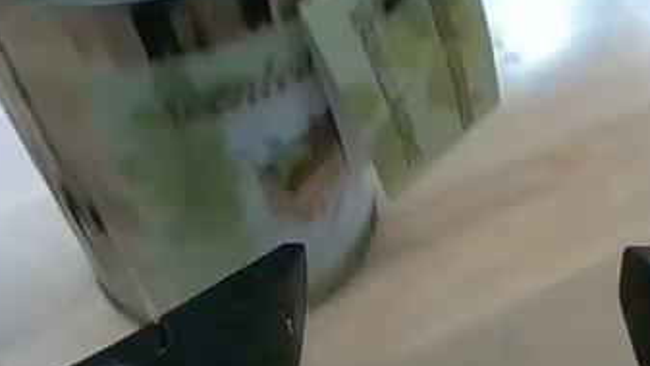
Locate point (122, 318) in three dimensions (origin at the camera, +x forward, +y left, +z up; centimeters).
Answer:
(17.0, 5.2, -3.5)

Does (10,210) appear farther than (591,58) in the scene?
No

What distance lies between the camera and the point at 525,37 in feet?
0.815

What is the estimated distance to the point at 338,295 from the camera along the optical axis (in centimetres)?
16.8

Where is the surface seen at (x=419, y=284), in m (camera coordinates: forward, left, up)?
(0.168, -0.026, -0.027)

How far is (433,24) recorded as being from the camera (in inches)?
4.70

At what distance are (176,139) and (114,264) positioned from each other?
4.6cm

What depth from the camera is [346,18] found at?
10.9 centimetres

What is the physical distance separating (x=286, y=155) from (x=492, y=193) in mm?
89

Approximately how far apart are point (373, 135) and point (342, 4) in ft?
0.089

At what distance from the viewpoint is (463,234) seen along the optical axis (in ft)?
0.589

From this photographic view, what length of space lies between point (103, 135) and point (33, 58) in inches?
0.65

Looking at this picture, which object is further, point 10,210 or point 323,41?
point 10,210

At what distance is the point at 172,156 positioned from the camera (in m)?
0.118

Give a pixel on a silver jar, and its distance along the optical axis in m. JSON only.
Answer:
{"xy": [170, 72], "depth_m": 0.107}

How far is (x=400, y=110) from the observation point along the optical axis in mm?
124

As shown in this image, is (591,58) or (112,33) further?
(591,58)

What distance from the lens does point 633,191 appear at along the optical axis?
18.5 centimetres
